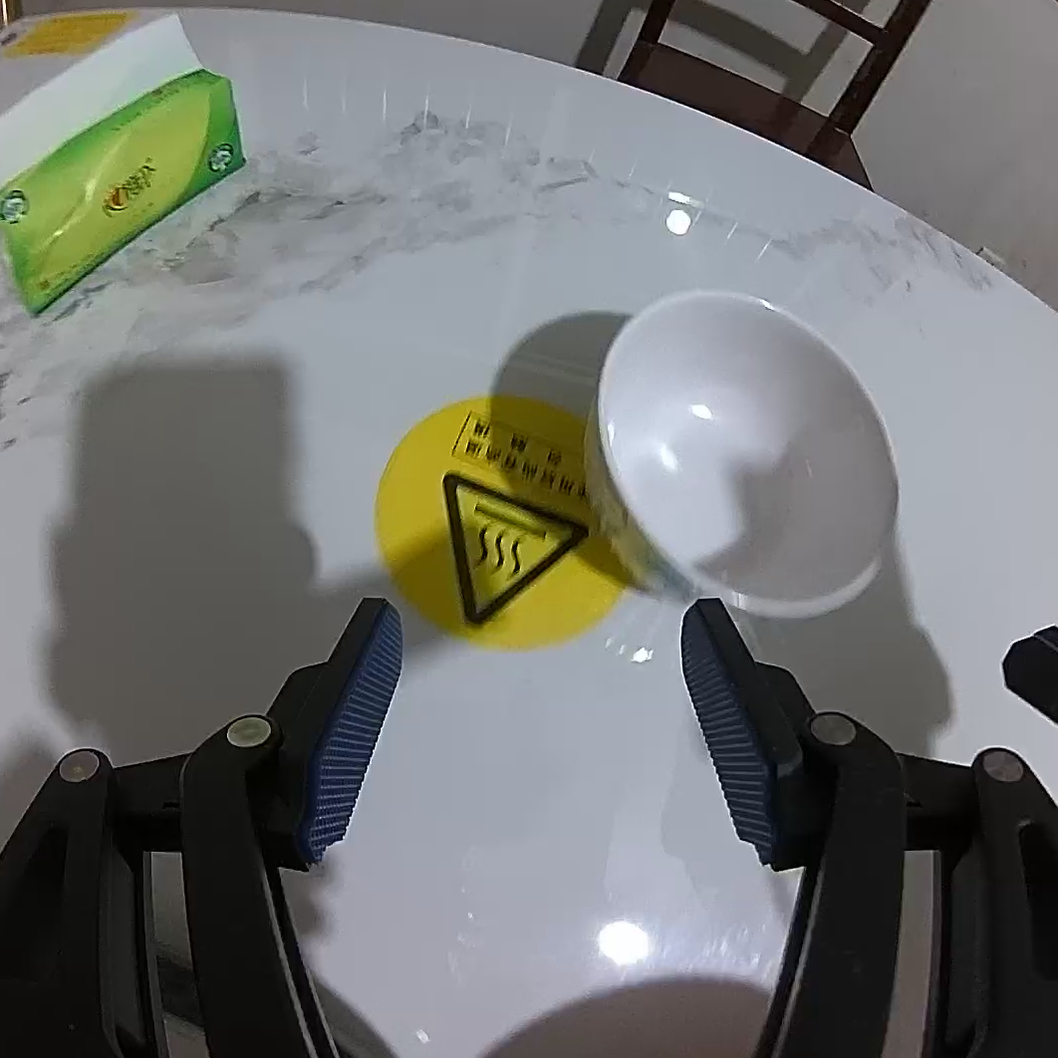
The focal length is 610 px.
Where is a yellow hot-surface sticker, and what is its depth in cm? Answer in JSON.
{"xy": [484, 525], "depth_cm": 21.9}
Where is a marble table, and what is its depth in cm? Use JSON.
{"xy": [51, 575], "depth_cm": 17.0}
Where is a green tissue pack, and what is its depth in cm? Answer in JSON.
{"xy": [101, 190], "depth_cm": 19.5}
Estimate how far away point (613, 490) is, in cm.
17.0
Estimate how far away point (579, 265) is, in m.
0.28
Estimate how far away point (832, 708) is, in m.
0.22
